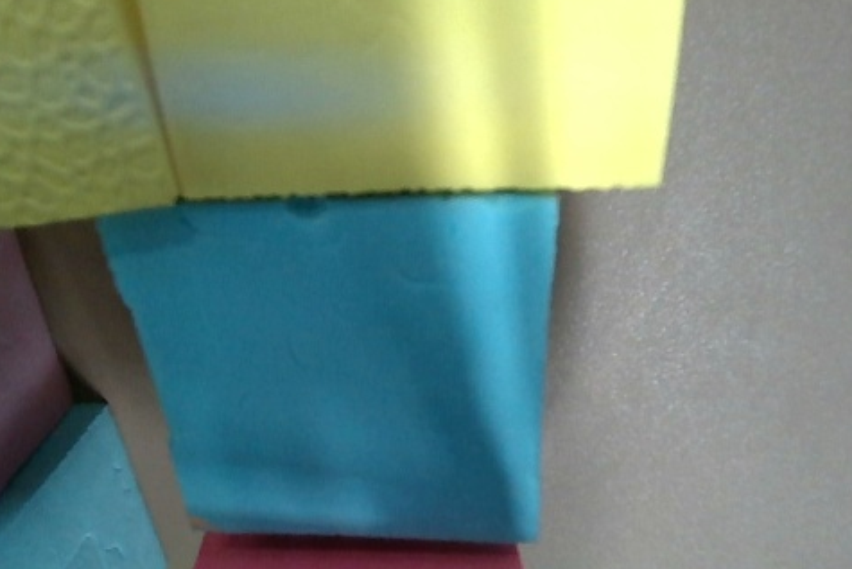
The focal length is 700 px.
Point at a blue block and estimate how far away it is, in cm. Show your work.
Position in the image: (345, 349)
Edges: (151, 368), (544, 368)
Span in the image = 544 - 151 = 393 px
Actual span ≈ 5.8 cm
Distance = focal length * actual span / span in the image = 700 * 5.8 / 393 = 10.3 cm
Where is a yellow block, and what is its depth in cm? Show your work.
Position in the image: (325, 63)
Edges: (155, 67), (675, 67)
Span in the image = 675 - 155 = 520 px
Actual span ≈ 5.8 cm
Distance = focal length * actual span / span in the image = 700 * 5.8 / 520 = 7.8 cm
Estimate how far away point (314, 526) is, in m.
0.118
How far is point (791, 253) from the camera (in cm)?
14.3
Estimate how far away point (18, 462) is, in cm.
15.5
